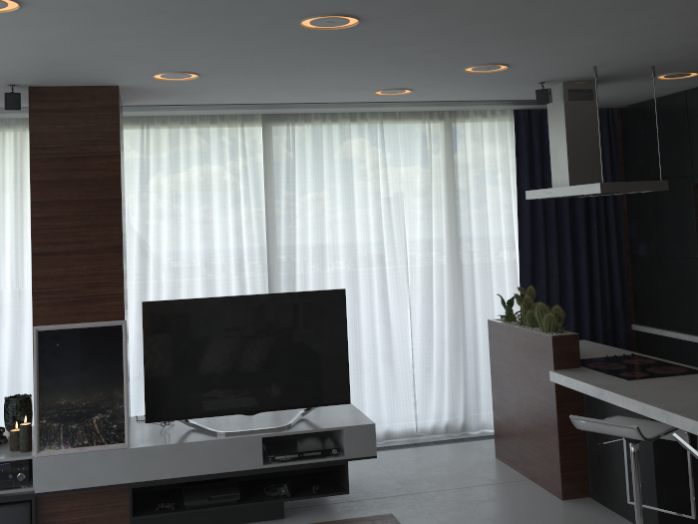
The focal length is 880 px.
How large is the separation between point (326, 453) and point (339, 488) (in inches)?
10.1

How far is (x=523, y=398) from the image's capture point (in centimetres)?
586

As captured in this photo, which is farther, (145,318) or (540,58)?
(145,318)

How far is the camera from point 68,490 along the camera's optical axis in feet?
16.4

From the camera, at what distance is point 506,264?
7216 mm

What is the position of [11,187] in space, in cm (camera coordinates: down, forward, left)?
(-54, 639, 245)

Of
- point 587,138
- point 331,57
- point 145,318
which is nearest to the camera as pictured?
point 331,57

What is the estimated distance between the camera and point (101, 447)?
5047 mm

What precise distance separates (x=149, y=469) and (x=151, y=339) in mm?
719

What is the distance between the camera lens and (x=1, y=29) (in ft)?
11.6

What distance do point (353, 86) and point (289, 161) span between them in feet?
4.51

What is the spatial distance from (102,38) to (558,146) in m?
3.19

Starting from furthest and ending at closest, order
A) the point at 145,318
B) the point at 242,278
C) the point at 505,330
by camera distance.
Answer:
the point at 242,278 > the point at 505,330 > the point at 145,318

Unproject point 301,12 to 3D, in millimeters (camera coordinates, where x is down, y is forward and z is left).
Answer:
(-1003, 3468, 192)

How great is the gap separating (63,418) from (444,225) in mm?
3342

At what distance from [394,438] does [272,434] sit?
6.47ft

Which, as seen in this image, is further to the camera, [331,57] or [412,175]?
[412,175]

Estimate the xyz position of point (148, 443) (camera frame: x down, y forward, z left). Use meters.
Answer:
(1.02, 5.17, 1.14)

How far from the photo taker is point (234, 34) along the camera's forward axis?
12.5 ft

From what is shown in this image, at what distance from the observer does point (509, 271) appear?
7.21m

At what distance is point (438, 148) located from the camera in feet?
23.0

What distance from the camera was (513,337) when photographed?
596cm

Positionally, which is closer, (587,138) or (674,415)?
(674,415)
